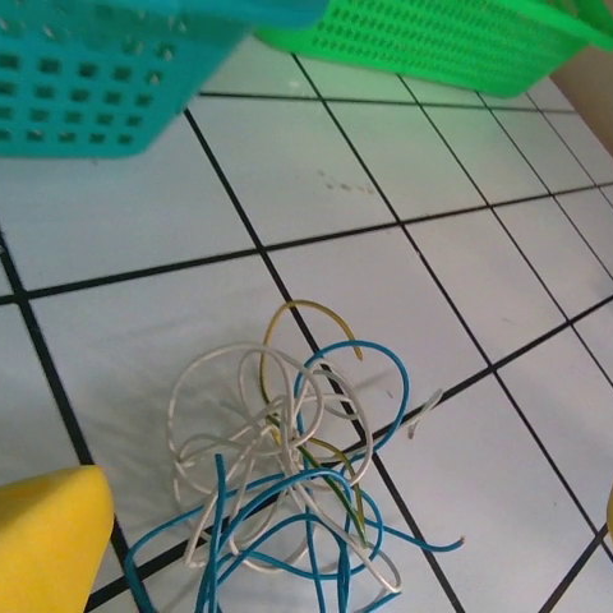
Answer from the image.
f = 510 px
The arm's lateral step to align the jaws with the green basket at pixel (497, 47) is 10.9 cm to the right.
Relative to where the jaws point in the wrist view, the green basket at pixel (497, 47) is 8.1 cm up.
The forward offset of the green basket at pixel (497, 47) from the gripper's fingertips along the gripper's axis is 36.7 cm.
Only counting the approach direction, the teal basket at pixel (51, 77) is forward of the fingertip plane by 10.2 cm.
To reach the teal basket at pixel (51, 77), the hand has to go left.
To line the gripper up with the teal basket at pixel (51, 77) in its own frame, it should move 9.5 cm to the left and 6.8 cm up.
